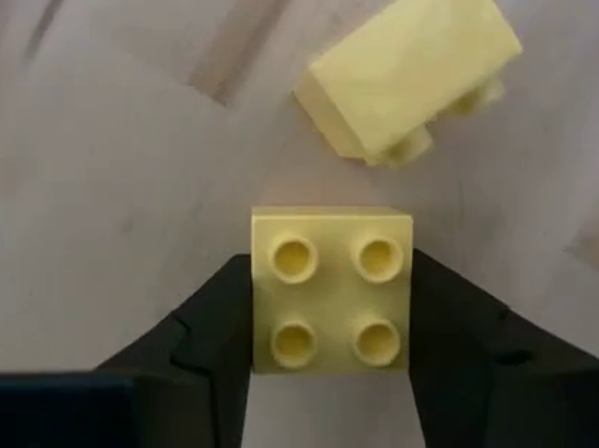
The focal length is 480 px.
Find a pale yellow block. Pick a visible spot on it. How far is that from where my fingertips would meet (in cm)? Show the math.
Where the fingertips would meet: at (321, 272), depth: about 11.0 cm
Pale yellow block: at (330, 305), depth: about 8.7 cm
Forward = object depth - fingertip depth = 8.7 - 11.0 = -2.3 cm
Right of the fingertips: about 0.0 cm
Down from the fingertips: about 0.2 cm
Distance = sqrt(forward^2 + right^2 + down^2) = sqrt((-2.3)^2 + 0.0^2 + 0.2^2) = 2.3 cm
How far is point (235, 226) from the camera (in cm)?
10.6
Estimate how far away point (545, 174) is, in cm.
10.8
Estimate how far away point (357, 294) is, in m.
0.086
